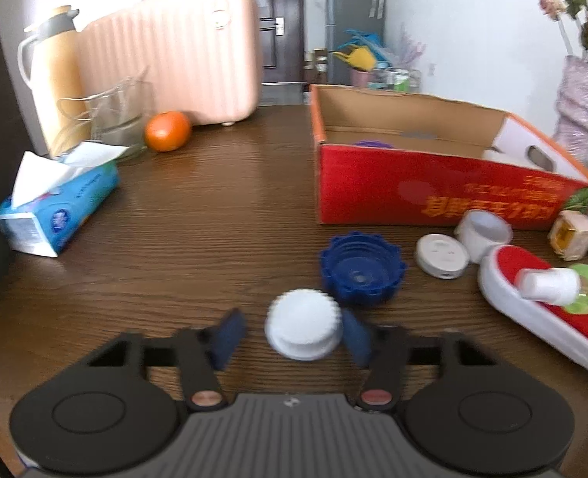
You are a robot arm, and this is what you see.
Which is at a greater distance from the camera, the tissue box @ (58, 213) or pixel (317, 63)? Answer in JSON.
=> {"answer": "pixel (317, 63)"}
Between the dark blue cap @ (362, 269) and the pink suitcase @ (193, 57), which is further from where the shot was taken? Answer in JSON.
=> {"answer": "pink suitcase"}
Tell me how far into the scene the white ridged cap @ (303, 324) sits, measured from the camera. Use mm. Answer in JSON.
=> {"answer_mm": 144}
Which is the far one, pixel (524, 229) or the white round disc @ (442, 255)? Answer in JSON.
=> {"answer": "pixel (524, 229)"}
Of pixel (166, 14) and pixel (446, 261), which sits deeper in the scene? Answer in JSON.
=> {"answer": "pixel (166, 14)"}
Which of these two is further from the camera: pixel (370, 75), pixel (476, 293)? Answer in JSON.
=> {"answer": "pixel (370, 75)"}
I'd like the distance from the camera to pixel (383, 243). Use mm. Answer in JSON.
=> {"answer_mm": 190}
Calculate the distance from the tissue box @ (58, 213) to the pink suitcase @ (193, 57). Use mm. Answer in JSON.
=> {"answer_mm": 287}
